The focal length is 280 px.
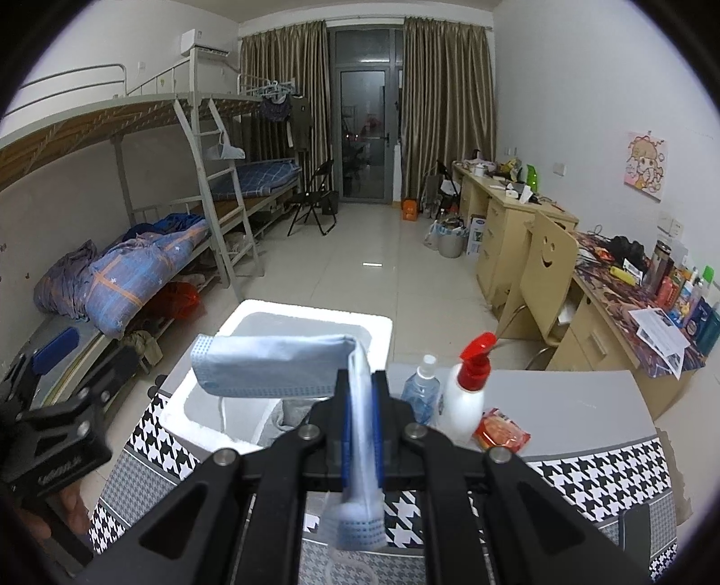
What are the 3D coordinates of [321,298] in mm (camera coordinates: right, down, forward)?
(-269, -58, 1896)

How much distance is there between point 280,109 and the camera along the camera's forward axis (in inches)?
82.76

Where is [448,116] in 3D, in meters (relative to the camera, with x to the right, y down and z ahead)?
(1.080, -2.329, 2.676)

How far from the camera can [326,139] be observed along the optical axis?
10.086 ft

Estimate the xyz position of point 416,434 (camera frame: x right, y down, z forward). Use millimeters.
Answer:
(16, 37, 73)

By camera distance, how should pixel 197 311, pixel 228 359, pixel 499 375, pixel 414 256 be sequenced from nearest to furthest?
pixel 228 359 < pixel 499 375 < pixel 197 311 < pixel 414 256

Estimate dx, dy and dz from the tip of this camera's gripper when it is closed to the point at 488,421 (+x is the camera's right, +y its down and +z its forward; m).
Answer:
(0.173, 0.119, 0.193)

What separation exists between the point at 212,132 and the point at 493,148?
311.6 centimetres

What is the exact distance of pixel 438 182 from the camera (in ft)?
9.298

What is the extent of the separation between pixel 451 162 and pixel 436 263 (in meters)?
1.704

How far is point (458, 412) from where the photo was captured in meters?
0.224

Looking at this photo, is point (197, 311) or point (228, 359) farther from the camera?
point (197, 311)

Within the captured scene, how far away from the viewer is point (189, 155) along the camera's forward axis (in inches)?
88.31

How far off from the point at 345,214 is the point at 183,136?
2216mm

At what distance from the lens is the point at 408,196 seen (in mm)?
3349

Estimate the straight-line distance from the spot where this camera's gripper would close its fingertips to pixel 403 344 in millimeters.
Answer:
1437

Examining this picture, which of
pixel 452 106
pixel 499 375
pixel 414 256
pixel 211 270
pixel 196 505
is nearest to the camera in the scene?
pixel 196 505

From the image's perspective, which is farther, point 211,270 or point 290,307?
point 211,270

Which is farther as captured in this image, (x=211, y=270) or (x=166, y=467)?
(x=211, y=270)

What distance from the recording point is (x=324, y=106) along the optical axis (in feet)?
9.165

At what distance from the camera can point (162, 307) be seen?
1.493 metres

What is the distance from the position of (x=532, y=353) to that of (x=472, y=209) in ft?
4.617

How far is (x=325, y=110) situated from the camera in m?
2.829

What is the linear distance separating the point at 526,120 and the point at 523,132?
140 millimetres

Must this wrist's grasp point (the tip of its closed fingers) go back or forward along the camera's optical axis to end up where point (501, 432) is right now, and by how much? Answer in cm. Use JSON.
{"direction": "forward", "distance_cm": 17.2}

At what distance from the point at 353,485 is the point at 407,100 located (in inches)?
145.13

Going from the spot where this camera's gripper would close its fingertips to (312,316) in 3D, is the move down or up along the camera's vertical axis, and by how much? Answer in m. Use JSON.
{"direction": "up", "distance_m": 0.026}
